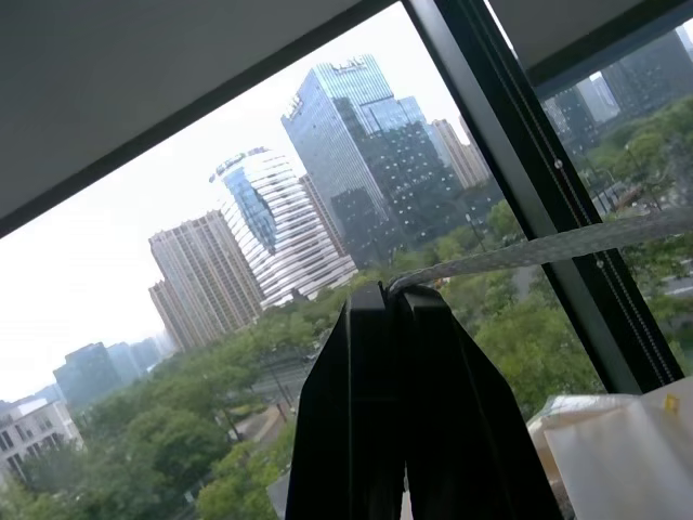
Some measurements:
which one is more distant pixel [655, 159] or pixel [365, 321]
Answer:
Pixel [655, 159]
How far is pixel [654, 189] from pixel [655, 159] in centimeters? A rough figure will do. Don't use digits.
Answer:
Six centimetres
Distance of pixel [520, 74] relative to pixel [365, 321] in centimeters? A rough figure will do. Don't use digits.
Answer:
Eighty-eight centimetres
Pixel [654, 189] — depth in centimeters? A rough figure will do. Don't use digits.
Answer:
Eighty-eight centimetres
distance from pixel [637, 168] to pixel [605, 281] in centimeters? A rough figure will do. Don't use digits.
Answer:
Twenty-six centimetres
